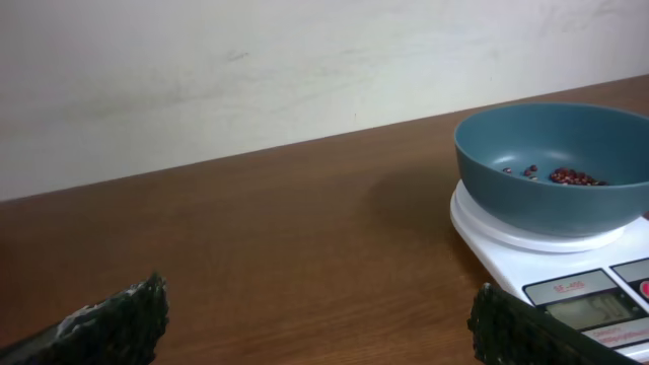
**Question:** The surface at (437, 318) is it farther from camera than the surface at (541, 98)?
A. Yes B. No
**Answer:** B.

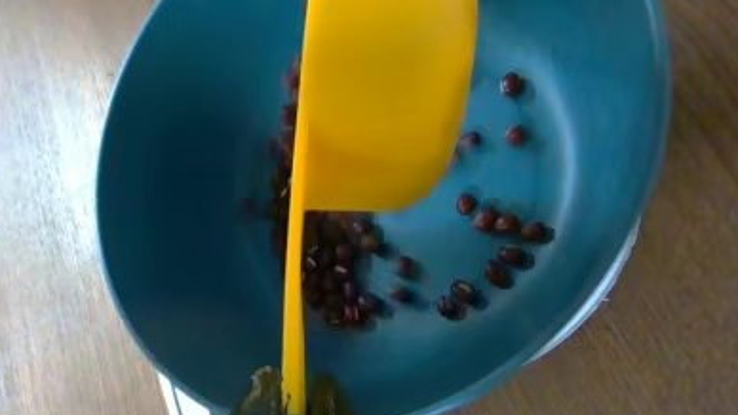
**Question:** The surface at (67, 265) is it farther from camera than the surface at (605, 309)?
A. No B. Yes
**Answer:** B.

